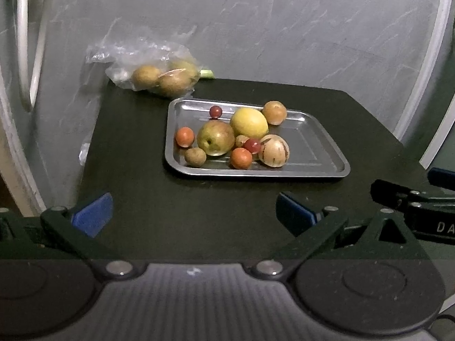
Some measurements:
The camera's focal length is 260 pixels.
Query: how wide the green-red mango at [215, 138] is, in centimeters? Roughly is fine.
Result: 5 centimeters
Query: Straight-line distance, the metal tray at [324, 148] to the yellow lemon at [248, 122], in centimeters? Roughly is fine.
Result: 17 centimeters
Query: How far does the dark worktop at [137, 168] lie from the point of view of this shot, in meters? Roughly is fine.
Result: 0.35 meters
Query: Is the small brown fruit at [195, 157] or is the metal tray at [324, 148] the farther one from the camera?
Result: the metal tray
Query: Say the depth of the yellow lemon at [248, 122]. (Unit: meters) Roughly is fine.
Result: 0.40 meters
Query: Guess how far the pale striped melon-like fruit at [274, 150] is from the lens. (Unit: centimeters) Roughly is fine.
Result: 36 centimeters
